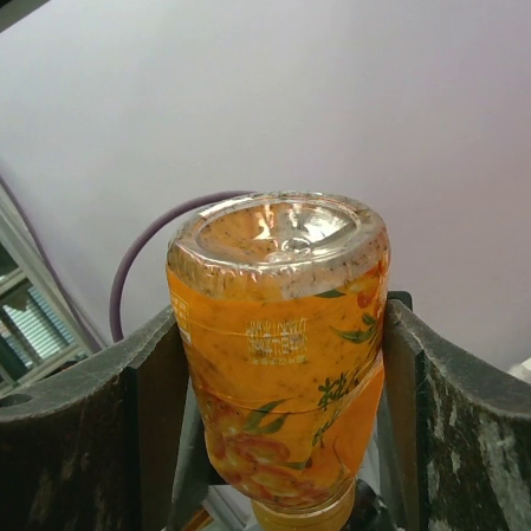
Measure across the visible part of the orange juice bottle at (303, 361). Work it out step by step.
Actual span ≈ 5.2 cm
Edge pixels: (189, 359), (381, 363)
Span in the image = √((381 − 189)² + (363 − 359)²) = 192 px
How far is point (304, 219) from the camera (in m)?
0.124
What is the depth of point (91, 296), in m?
0.785
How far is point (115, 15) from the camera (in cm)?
72.8
